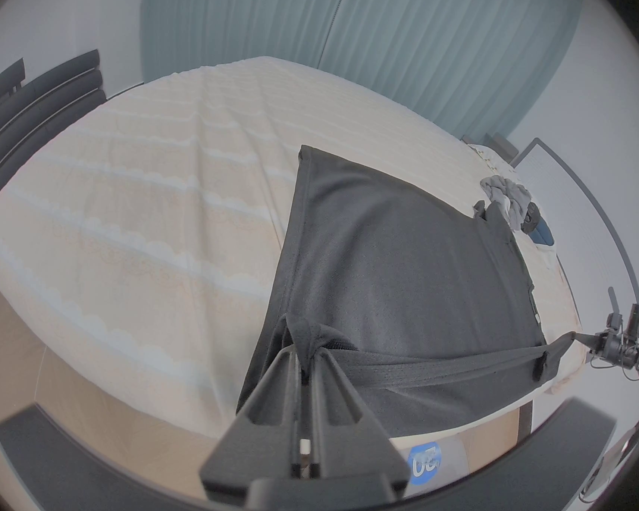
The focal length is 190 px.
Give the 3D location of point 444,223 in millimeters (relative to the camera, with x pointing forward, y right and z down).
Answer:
(291, 207, -51)

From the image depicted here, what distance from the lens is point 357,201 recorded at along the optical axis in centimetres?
23.0

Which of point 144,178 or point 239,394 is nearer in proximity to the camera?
point 239,394

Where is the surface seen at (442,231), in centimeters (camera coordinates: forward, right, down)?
(27.6, 19.3, -3.7)

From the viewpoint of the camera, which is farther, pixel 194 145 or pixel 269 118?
pixel 269 118

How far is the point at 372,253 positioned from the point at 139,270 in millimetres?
209

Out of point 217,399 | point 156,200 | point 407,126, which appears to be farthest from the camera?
point 407,126

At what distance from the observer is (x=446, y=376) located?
6.02 inches

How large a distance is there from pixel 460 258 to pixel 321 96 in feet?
1.87

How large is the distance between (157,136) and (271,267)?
26.3 cm

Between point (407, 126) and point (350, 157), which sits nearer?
point (350, 157)

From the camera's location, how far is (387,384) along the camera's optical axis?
0.14 m

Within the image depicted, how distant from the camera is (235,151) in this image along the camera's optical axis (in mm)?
218

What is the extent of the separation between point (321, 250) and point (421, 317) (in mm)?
116

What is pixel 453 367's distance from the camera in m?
0.16

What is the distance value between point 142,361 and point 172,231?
108mm

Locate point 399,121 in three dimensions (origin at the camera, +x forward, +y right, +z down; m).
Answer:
(0.616, 0.312, -0.502)

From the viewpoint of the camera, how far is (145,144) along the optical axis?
0.18 m

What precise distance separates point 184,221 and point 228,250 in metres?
0.05

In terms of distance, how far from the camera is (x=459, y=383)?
6.10 inches

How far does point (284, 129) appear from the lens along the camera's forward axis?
28.6 centimetres

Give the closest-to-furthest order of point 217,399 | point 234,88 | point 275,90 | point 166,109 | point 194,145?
point 217,399, point 194,145, point 166,109, point 234,88, point 275,90

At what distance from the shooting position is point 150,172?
6.25 inches
